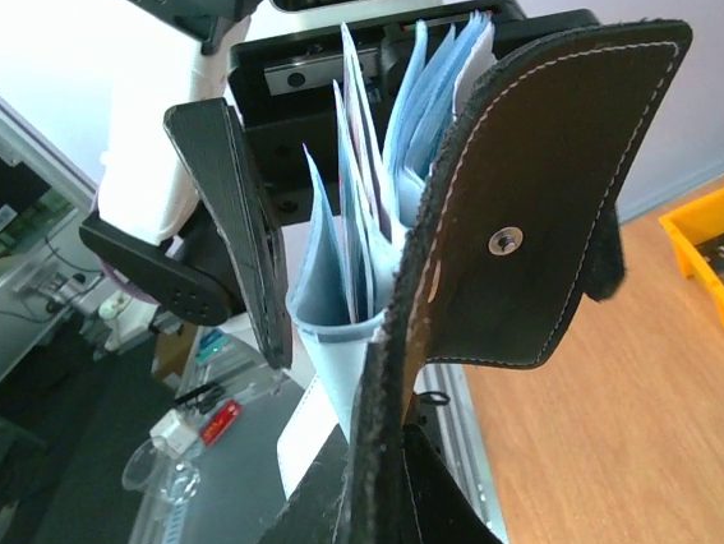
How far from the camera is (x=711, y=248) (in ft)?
1.868

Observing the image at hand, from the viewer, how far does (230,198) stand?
14.3cm

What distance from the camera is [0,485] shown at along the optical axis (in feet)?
9.993

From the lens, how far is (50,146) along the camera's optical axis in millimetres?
687

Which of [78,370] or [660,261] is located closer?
[660,261]

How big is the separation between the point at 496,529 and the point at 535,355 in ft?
1.513

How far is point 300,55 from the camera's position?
0.548 feet

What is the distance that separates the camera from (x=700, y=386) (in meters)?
0.502

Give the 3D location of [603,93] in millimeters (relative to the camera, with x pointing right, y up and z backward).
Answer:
(46, 34, -94)

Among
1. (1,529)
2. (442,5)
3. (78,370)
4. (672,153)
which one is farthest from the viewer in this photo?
(78,370)

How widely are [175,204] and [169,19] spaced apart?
0.142m

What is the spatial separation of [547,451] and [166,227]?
0.455 m

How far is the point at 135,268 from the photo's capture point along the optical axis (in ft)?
1.257

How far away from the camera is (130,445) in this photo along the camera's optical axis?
257.3cm

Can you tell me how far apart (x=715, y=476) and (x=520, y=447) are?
189 mm

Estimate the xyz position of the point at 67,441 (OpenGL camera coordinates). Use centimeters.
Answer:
(-176.2, -101.2, -303.1)

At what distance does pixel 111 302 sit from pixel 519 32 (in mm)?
1485

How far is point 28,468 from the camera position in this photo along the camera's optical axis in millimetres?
3078

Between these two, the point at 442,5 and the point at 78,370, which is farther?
the point at 78,370

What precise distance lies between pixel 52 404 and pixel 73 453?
2.900 feet

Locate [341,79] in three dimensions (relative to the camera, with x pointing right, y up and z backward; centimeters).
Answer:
(-0.7, 6.6, -17.1)

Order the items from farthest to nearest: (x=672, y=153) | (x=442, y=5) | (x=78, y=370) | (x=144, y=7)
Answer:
(x=78, y=370) > (x=672, y=153) > (x=144, y=7) > (x=442, y=5)
